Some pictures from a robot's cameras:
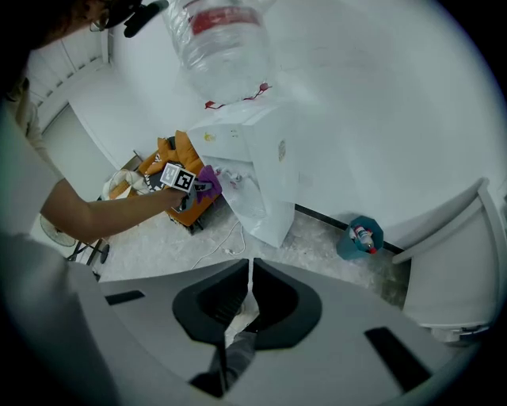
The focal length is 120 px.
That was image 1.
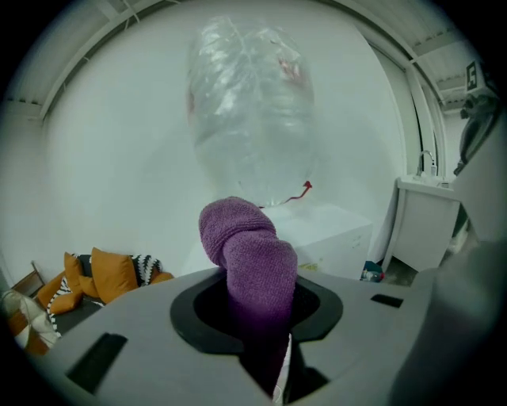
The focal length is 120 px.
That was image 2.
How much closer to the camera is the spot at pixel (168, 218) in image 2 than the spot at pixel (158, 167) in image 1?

0.848m

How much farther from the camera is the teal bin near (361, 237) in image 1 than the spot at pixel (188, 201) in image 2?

0.073m

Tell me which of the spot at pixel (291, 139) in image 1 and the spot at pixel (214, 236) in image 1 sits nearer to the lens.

The spot at pixel (291, 139) in image 1

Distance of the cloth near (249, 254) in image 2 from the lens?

0.066m

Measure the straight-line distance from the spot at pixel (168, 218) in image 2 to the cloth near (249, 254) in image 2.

0.562m

